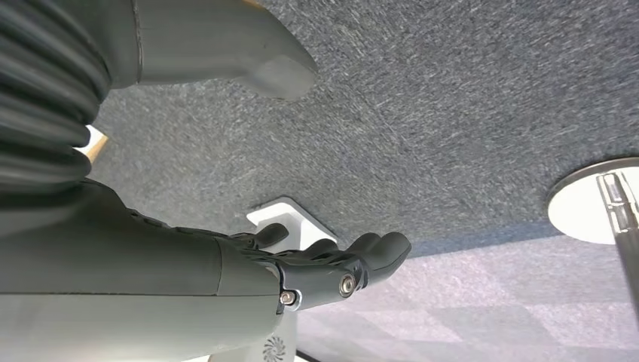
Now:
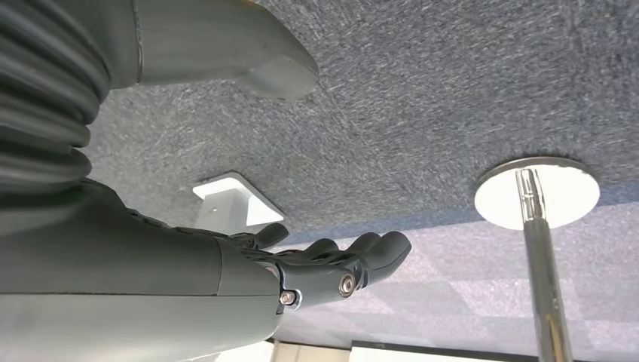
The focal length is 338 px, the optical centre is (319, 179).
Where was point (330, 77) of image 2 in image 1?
[376, 93]
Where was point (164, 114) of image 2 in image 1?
[217, 145]
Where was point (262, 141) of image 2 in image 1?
[311, 164]
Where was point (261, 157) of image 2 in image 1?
[311, 180]
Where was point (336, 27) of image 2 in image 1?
[379, 42]
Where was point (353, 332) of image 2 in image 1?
[417, 361]
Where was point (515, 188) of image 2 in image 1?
[598, 196]
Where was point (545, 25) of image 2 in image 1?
[621, 7]
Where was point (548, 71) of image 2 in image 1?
[630, 59]
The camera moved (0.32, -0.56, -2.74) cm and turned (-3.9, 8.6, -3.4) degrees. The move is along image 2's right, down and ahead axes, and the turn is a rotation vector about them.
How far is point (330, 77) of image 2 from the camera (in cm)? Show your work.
Same point in image 1: (376, 93)
Lens distortion: small
Without the rotation = (376, 93) rotated by (3.9, -8.6, 3.4) degrees = (331, 72)
Disparity in y = 72 - 77 = -5 px, too small to triangulate
Depth by eye: about 92.1 cm
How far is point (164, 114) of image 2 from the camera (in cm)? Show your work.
Same point in image 1: (217, 145)
Lens distortion: small
Without the rotation = (217, 145) rotated by (3.9, -8.6, 3.4) degrees = (160, 111)
Disparity in x = 160 - 164 = -4 px, too small to triangulate
Depth by eye: about 121.4 cm
